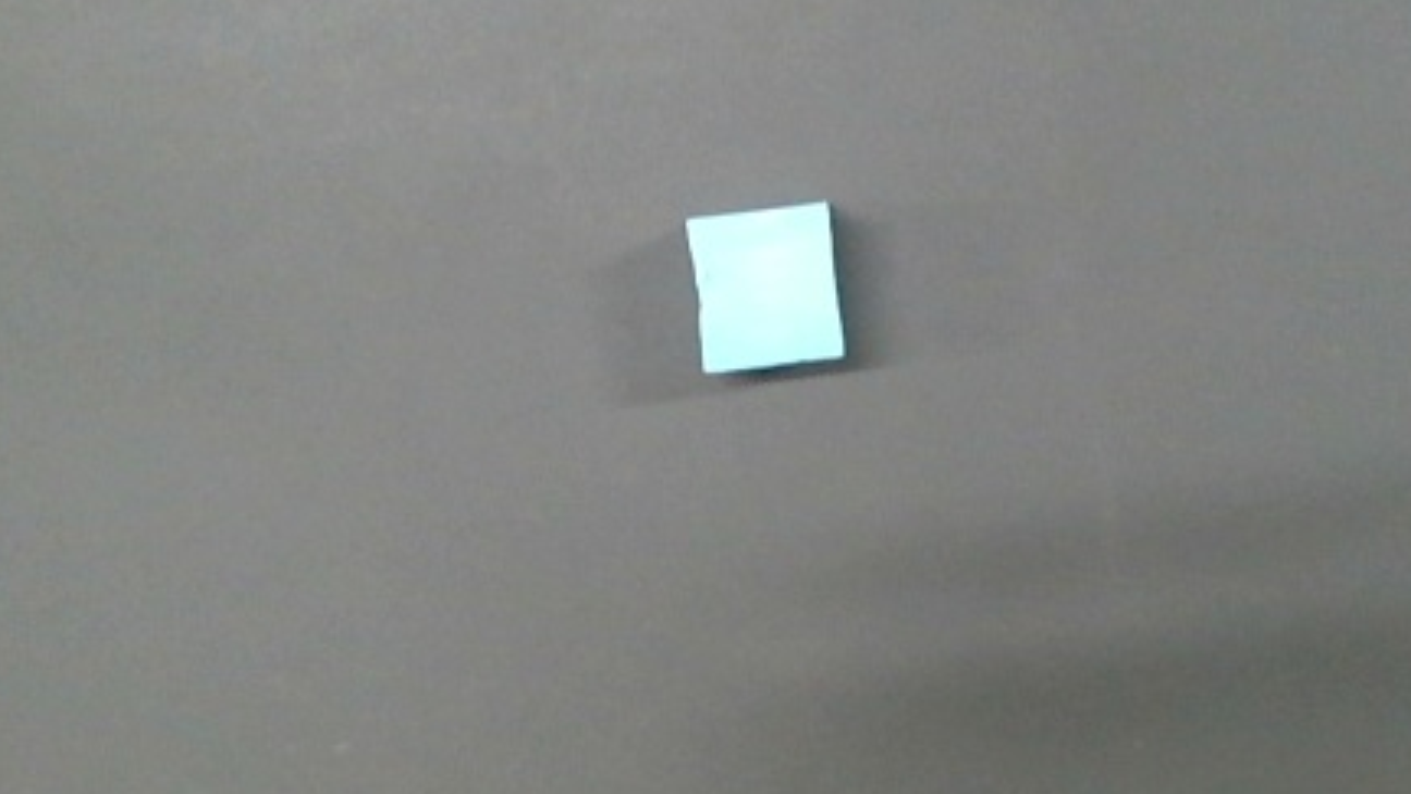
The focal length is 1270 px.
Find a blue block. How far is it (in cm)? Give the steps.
Location: (762, 263)
Endpoints: (756, 209), (776, 368)
Size in the image = √((776 - 756)² + (368 - 209)²) = 160 px
Actual size ≈ 6.4 cm
Depth = focal length · actual size / size in the image = 1270 · 6.4 / 160 = 50.8 cm
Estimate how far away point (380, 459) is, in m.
0.59
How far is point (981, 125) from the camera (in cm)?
55.5
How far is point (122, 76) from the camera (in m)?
0.55
